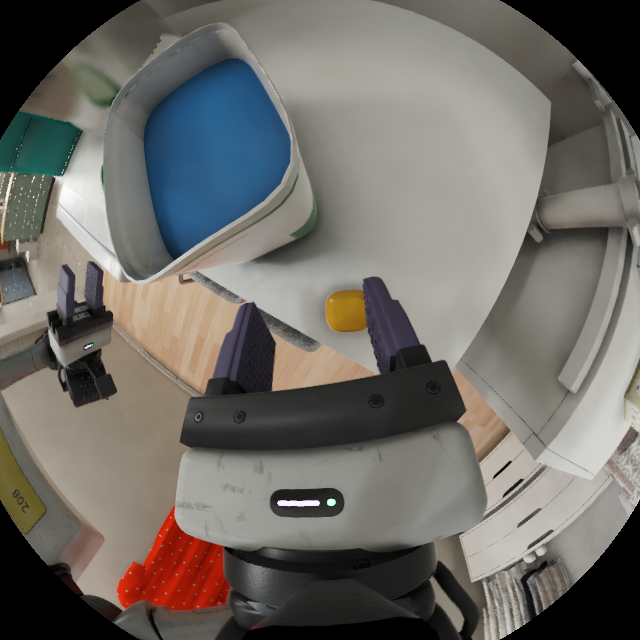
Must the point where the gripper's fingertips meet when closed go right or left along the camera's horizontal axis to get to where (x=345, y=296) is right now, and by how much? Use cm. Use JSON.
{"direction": "right", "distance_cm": 2.3}

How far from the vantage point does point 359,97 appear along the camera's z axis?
0.433ft

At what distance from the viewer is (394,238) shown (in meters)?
0.167

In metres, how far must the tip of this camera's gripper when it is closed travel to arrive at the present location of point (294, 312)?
0.063

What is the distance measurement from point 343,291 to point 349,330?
0.031 metres

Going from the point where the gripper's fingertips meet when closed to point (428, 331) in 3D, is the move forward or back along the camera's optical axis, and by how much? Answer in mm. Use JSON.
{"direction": "forward", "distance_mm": 52}

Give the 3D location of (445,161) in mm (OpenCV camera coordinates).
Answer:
(114, -144, 142)

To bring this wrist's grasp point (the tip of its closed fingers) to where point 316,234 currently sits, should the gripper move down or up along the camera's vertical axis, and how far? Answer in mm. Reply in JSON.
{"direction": "up", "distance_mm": 67}

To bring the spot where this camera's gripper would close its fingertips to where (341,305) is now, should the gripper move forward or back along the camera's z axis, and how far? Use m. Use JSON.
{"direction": "forward", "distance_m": 0.035}

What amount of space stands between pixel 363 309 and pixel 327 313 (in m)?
0.029

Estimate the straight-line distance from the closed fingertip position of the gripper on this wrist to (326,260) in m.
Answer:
0.065

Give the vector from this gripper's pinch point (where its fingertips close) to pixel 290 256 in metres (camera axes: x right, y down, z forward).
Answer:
(-0.021, -0.050, 0.048)

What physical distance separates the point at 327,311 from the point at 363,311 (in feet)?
0.093

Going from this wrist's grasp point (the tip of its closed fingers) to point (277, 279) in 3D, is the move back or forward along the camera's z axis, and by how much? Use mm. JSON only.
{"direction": "forward", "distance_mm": 54}

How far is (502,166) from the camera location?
0.131 m

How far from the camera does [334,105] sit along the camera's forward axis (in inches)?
5.41

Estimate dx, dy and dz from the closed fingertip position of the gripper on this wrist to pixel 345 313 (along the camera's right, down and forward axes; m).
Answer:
(0.023, -0.002, 0.036)

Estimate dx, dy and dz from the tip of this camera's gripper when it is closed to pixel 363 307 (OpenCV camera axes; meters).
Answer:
(0.036, -0.006, 0.033)

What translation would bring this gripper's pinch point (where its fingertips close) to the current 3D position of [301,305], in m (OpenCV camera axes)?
(-0.012, -0.009, 0.058)

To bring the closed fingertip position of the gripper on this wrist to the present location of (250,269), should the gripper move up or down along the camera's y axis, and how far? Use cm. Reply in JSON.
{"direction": "up", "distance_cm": 4.1}
